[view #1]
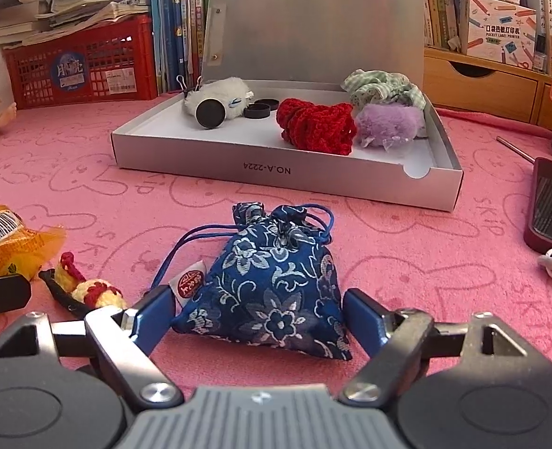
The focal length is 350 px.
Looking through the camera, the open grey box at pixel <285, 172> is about 0.262 metres away.
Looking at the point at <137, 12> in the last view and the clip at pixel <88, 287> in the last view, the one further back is the point at <137, 12> in the last view.
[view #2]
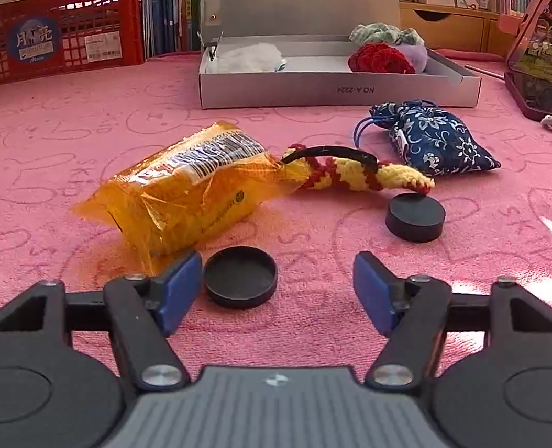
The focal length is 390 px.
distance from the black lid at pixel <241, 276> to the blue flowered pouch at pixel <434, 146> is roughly 0.159 metres
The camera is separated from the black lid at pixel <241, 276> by 0.175 metres.
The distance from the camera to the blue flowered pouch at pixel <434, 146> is 0.244 metres.
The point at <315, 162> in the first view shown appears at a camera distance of 0.251 metres.
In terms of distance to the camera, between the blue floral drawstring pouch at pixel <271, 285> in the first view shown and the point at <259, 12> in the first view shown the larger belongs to the point at <259, 12> in the first view shown.
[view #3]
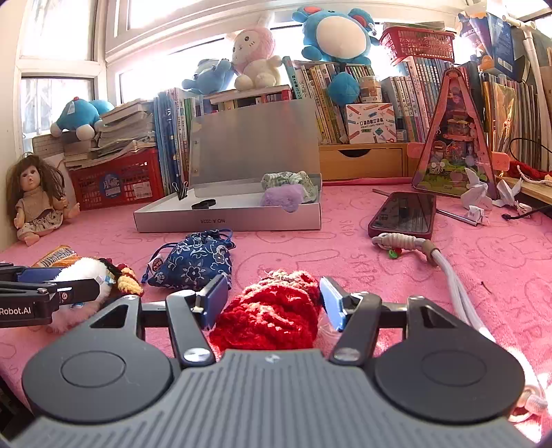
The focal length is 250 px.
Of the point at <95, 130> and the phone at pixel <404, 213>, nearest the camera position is the phone at pixel <404, 213>.
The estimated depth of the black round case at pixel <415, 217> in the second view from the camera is 0.203 metres.
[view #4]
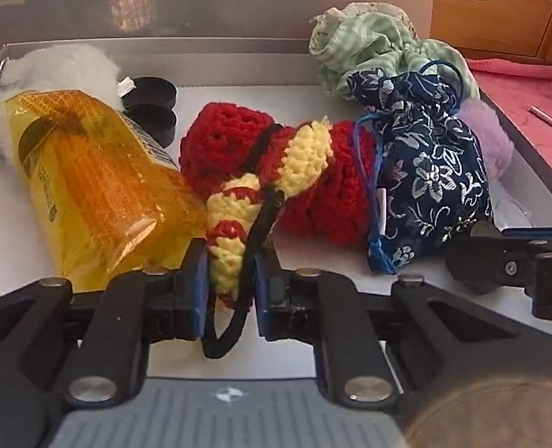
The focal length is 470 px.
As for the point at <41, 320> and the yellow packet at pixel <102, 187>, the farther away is the yellow packet at pixel <102, 187>.
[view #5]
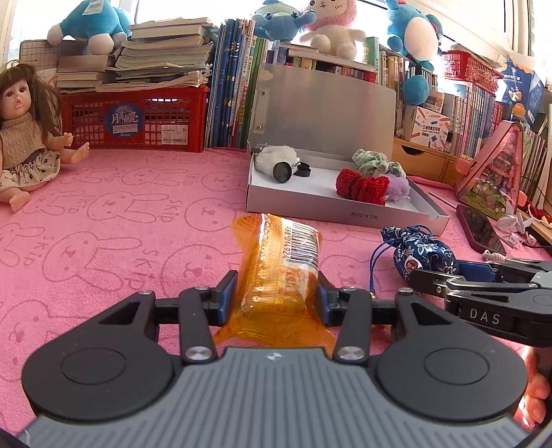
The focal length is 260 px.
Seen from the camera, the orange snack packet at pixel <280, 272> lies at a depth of 0.123 metres.
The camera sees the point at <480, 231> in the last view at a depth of 0.355 metres.
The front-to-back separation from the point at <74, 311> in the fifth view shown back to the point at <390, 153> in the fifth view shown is 0.385 metres.
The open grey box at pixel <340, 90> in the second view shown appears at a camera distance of 0.360 metres.
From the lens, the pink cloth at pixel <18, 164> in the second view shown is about 0.273 metres away.
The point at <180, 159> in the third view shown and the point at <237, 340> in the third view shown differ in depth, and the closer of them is the point at <237, 340> in the third view shown.
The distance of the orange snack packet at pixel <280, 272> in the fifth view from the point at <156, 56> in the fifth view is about 0.524 metres.
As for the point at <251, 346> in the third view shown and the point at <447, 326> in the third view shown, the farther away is the point at <251, 346> in the third view shown.
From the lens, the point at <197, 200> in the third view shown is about 0.564 metres away.
